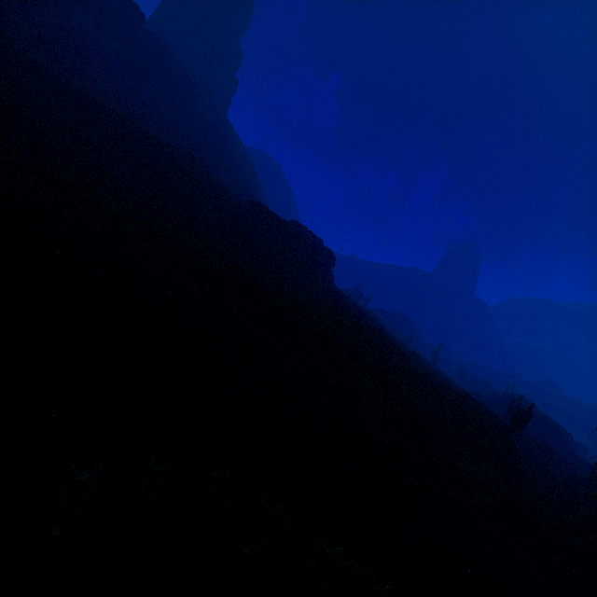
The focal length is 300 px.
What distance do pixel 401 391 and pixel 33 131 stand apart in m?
24.8

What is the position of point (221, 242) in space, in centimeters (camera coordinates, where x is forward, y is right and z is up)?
(2495, -643, 464)

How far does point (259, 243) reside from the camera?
28.0m

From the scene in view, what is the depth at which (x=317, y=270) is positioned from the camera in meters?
38.2

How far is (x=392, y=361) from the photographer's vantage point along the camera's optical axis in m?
22.1

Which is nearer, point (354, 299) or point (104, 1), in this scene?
point (104, 1)

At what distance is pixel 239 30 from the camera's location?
5834cm

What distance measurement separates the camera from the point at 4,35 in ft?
65.7

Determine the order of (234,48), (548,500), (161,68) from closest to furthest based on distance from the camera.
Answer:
(548,500), (161,68), (234,48)

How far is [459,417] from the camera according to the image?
749 inches

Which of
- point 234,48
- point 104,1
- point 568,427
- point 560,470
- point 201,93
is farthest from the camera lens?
point 568,427

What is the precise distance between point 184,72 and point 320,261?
37.1m

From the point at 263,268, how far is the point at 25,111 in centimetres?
1679

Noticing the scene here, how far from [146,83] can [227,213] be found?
26735 millimetres

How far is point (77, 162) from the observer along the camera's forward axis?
17406 mm

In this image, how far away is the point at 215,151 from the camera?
1887 inches

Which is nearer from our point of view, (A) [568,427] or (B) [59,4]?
(B) [59,4]

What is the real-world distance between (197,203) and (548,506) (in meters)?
29.0

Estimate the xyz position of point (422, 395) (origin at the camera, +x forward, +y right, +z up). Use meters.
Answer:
(19.12, 7.92, -6.19)

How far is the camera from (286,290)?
24.8 meters

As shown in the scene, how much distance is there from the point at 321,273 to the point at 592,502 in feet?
99.3

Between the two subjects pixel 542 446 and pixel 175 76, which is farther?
pixel 175 76

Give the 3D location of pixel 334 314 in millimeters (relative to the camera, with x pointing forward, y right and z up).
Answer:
(24656, 2966, -1348)
